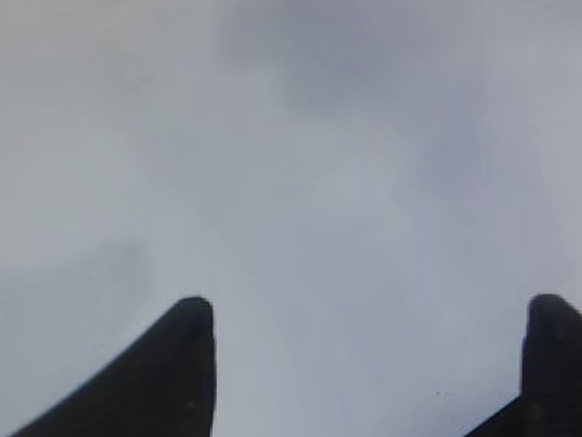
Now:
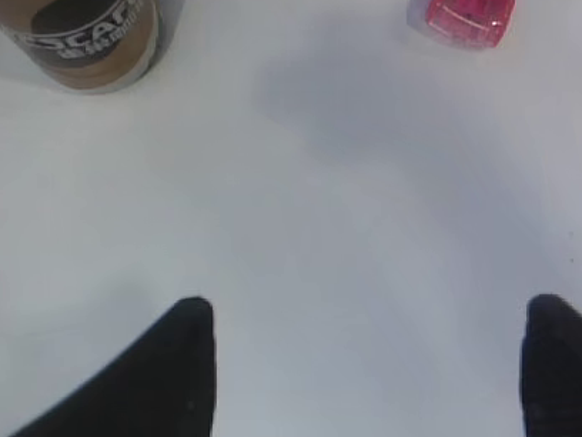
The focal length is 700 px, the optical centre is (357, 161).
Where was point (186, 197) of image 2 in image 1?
[135, 91]
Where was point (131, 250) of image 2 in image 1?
[79, 147]
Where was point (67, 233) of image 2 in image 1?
[8, 128]
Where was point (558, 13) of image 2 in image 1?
out of view
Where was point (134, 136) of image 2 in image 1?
[76, 25]
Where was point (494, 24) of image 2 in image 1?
out of view
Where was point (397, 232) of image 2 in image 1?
[359, 128]
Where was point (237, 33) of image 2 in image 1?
out of view
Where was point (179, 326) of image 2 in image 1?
on the gripper
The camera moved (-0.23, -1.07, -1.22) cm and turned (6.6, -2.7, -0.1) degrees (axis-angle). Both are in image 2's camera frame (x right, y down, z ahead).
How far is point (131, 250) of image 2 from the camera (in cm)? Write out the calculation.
Match in image 1: (79, 147)
Lens distortion: small
With the camera's turn undone = (79, 147) rotated by (-6.6, 2.7, 0.1) degrees = (115, 227)
Parallax in y = 227 - 250 = -23 px
Pixels from centre = 227 - 161 = 66 px
Depth = (focal length * move down - pixels from centre * move ahead) / parallax = (700 * (-1.07) - 66 * (-1.22)) / (-23) = (-749 - (-80.52)) / (-23) = -668.48 / (-23) = 29.1 cm
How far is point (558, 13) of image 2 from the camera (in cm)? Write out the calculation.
Match in image 1: out of view, so can't triangulate
Estimated depth ~ 33.7 cm
